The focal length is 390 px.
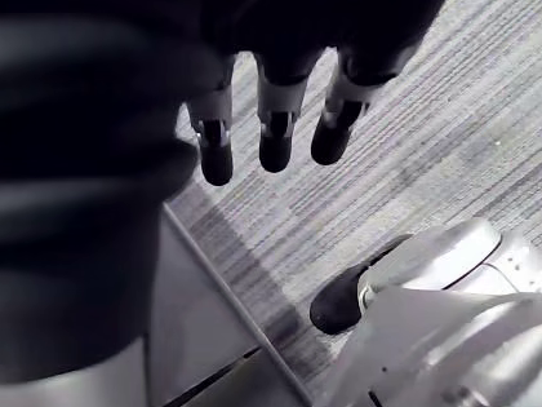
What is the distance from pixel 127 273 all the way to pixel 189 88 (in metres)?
0.031

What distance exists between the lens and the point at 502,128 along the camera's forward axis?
0.600m

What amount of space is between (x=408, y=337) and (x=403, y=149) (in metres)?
0.485

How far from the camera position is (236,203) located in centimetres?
65.7

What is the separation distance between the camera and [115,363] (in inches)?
2.64

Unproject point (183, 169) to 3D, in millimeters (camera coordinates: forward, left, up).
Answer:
(67, 15, 6)

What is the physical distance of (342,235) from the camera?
2.014ft

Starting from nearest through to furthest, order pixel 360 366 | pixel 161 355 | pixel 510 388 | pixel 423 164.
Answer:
1. pixel 510 388
2. pixel 360 366
3. pixel 161 355
4. pixel 423 164

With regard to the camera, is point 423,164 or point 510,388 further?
point 423,164

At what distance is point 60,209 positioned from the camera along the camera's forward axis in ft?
0.163

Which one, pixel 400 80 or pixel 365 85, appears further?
pixel 400 80

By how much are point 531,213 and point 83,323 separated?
0.642 meters

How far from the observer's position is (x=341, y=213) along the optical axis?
620 mm

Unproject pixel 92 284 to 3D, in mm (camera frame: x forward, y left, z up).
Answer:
(58, 28, -13)

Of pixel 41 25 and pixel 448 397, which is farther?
pixel 448 397

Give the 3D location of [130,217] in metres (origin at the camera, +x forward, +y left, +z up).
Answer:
(0.058, 0.022, -0.002)

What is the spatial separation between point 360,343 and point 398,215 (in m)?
0.409

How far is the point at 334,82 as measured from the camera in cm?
15.3

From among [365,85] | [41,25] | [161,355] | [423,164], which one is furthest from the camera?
[423,164]

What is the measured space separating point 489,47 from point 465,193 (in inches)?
8.13

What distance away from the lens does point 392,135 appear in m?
0.625

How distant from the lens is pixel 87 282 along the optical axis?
5.7 centimetres
